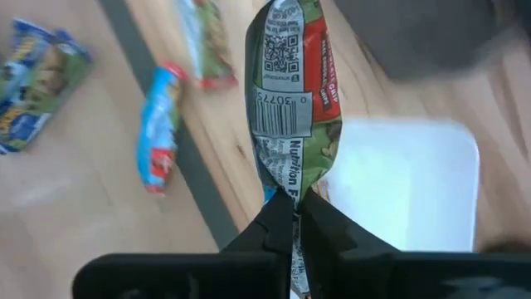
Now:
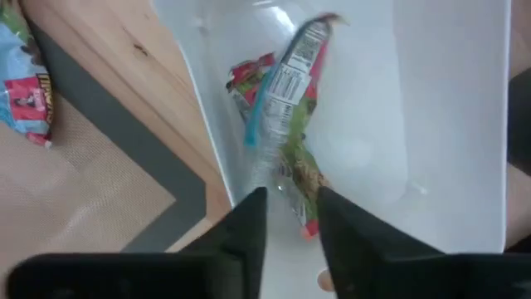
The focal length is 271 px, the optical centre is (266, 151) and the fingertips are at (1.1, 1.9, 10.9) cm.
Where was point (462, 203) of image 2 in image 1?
out of view
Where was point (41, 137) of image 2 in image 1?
[159, 189]
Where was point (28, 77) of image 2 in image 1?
[167, 149]
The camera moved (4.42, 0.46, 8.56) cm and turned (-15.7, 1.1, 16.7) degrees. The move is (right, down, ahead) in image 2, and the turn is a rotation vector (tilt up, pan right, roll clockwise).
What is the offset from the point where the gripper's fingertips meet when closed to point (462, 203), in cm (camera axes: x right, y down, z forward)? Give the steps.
In image 1: out of view, so can't triangulate
Estimated depth ≈ 15.7 cm
Right of the camera ≈ 11.5 cm
Down from the camera ≈ 3.1 cm
From the fingertips = (right, down, depth) - fingertips = (11.5, 3.1, 15.7) - (1.1, 1.9, 10.9) = (10.4, 1.2, 4.8) cm
Between the fingers? no
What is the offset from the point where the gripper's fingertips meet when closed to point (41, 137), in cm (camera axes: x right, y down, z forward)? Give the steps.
In image 1: (159, 189)
Lens distortion: small
Corrected for the turn = (159, 189) rotated by (15.7, -1.1, -16.7) degrees = (159, 145)
Parallax in x = 159 - 41 = 118 px
Pixels from centre = 159 - 266 = -107 px
Depth = (focal length · move right - pixels from centre · move ahead) / parallax = (271 · 4.42 - (-107) · 8.56) / 118 = (1197.82 - (-915.92)) / 118 = 2113.74 / 118 = 17.9 cm
Right of the camera ≈ -15.0 cm
Down from the camera ≈ -1.0 cm
From the fingertips = (right, down, depth) - fingertips = (-15.0, -1.0, 17.9) - (1.1, 1.9, 10.9) = (-16.1, -2.9, 7.0) cm
Between the fingers? no
